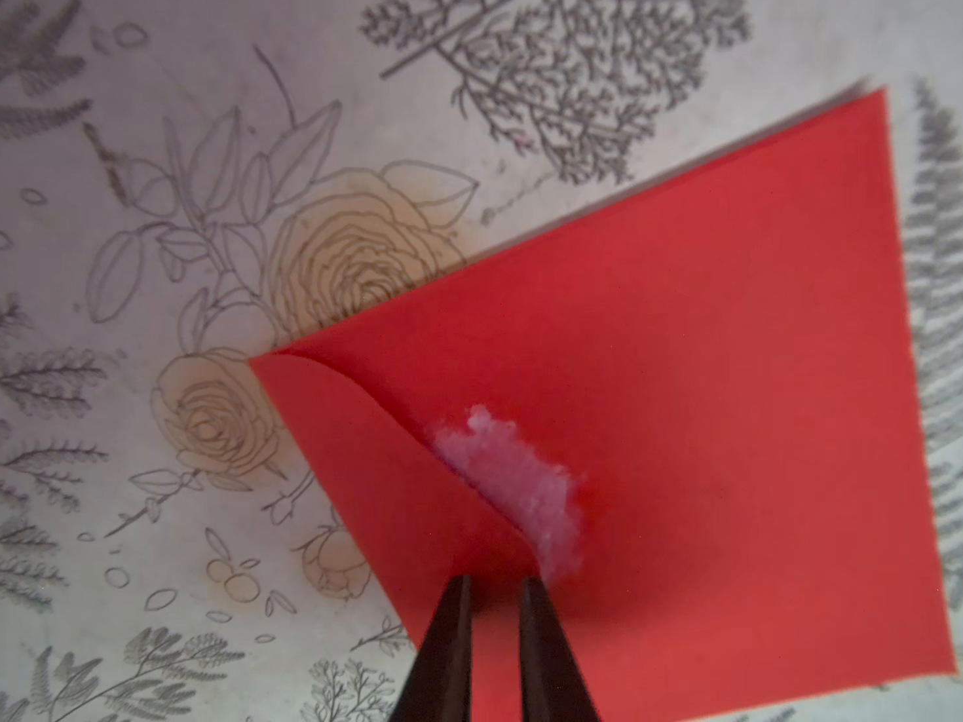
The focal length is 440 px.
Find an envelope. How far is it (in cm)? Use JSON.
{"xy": [709, 379], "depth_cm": 7.7}
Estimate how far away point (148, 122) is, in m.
0.072
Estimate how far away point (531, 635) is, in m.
0.074
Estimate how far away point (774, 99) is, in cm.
6.3
